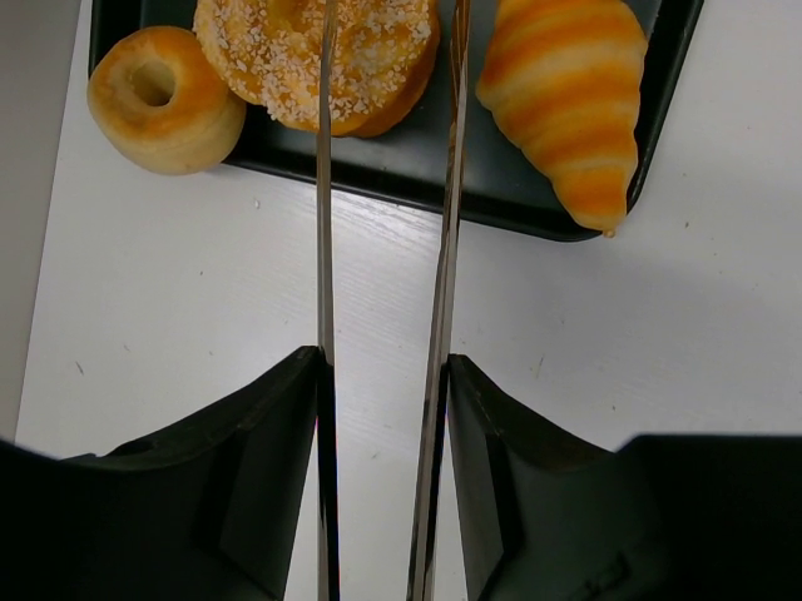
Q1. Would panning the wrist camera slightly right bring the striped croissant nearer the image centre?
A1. yes

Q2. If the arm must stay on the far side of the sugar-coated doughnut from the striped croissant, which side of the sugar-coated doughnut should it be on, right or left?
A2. left

